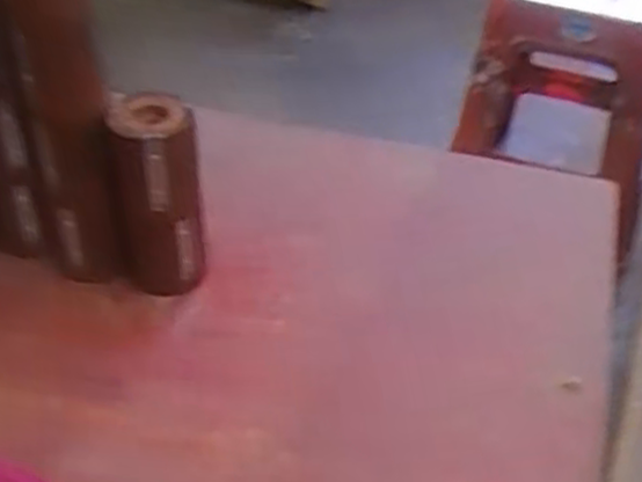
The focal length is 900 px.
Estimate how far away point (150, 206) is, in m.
0.84
